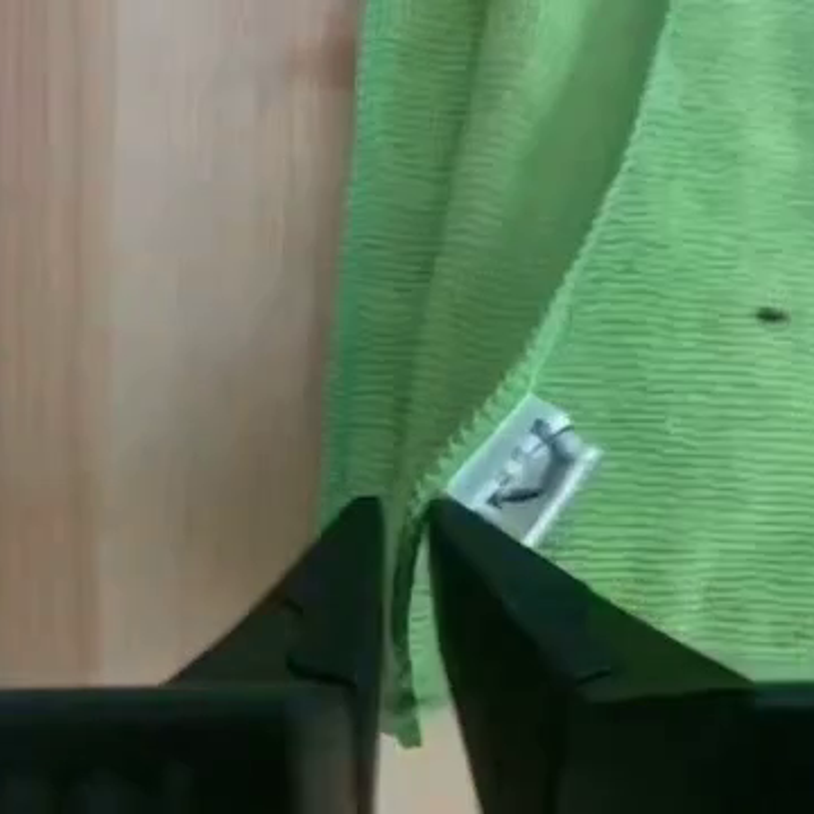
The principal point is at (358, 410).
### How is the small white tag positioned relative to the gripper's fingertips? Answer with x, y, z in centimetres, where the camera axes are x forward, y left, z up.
(2.3, -1.9, 0.6)

